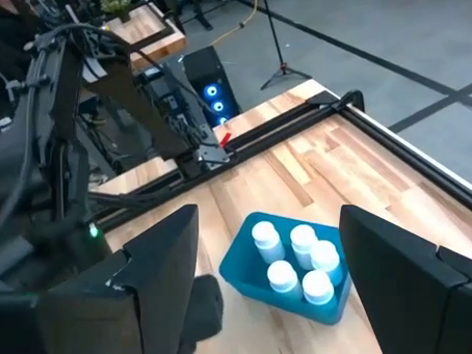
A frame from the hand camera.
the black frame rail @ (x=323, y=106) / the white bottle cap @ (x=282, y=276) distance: 48 cm.
